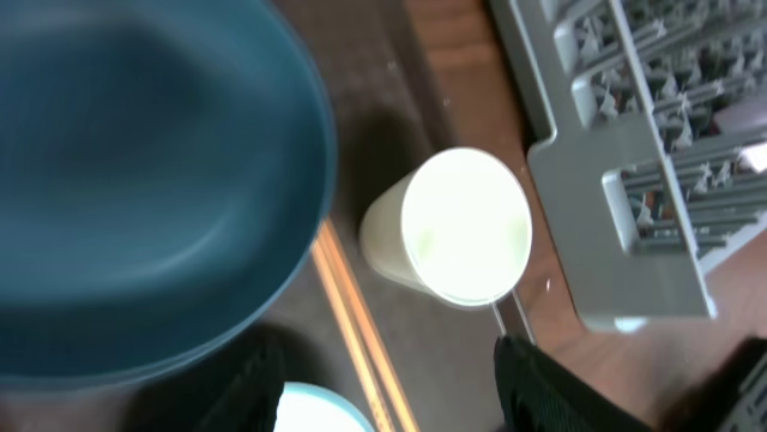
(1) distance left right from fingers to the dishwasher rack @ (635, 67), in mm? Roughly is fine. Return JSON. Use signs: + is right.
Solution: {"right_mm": 154}
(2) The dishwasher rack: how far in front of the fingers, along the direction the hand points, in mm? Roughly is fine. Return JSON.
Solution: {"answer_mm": 184}
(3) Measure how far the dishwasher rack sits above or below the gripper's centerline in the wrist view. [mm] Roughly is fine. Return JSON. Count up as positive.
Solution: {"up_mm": 50}
